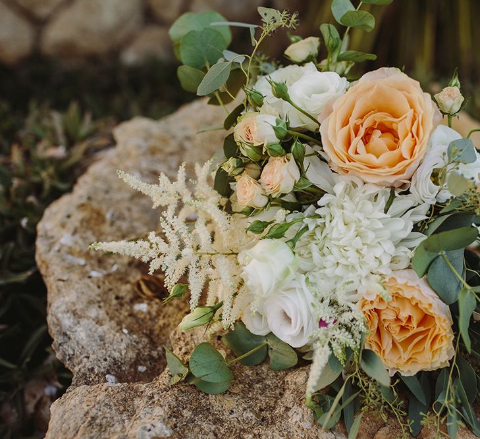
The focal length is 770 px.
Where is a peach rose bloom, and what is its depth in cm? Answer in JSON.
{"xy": [379, 128], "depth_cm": 58.4}
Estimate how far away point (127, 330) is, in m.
0.671
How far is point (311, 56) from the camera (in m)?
0.673
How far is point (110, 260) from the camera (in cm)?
73.3
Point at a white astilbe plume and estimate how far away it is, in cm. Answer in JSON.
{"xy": [189, 237], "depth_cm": 59.7}
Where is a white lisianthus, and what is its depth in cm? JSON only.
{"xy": [302, 92], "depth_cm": 60.0}
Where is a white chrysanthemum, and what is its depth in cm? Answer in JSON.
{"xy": [358, 236], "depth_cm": 58.4}
